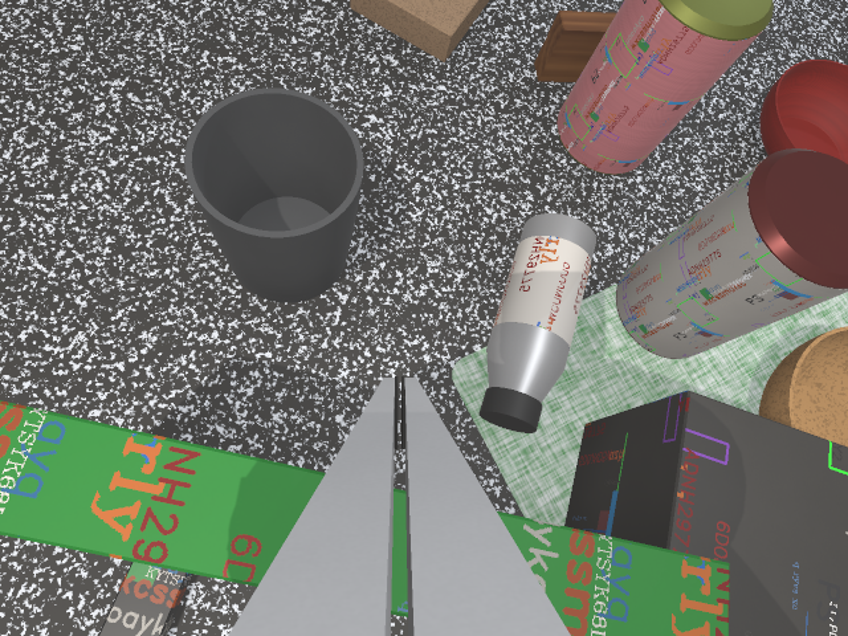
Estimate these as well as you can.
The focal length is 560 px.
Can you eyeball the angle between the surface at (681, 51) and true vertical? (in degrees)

Roughly 0 deg

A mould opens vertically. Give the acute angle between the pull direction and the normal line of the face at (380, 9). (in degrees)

Roughly 90 deg

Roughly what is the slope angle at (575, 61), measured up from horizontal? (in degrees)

Roughly 90 deg

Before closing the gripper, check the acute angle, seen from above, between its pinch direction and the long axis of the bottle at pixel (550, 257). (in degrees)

Roughly 71 deg

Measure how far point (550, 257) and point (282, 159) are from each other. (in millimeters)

Roughly 150 millimetres

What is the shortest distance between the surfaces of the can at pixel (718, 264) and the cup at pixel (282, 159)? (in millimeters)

Roughly 159 millimetres

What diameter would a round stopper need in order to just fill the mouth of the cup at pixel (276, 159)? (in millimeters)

Roughly 68 millimetres

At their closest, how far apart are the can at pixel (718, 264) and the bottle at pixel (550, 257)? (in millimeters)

Roughly 26 millimetres

